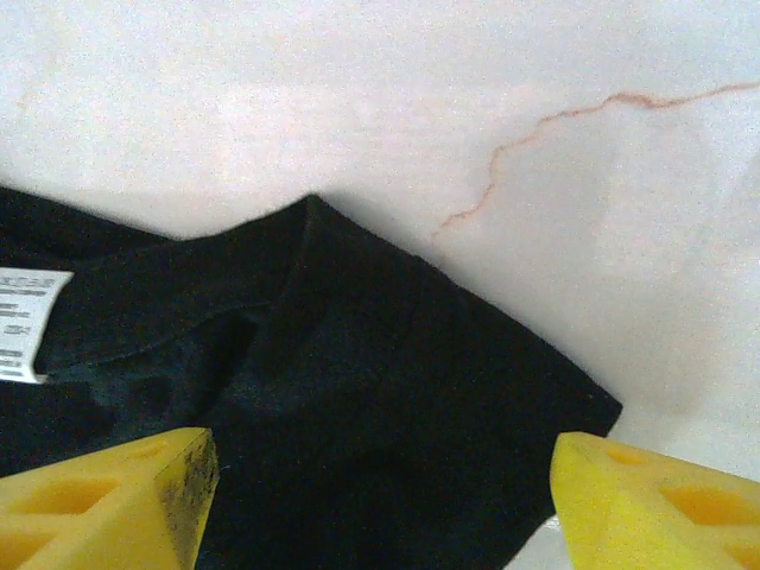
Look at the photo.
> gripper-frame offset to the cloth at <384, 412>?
left 0 millimeters, up 3 millimeters and forward 8 millimeters
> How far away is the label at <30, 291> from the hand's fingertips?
94 millimeters
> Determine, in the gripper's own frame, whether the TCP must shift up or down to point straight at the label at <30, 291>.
up
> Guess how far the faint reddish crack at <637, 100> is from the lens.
90 millimeters
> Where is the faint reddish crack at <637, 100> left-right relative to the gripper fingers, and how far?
right 49 millimeters
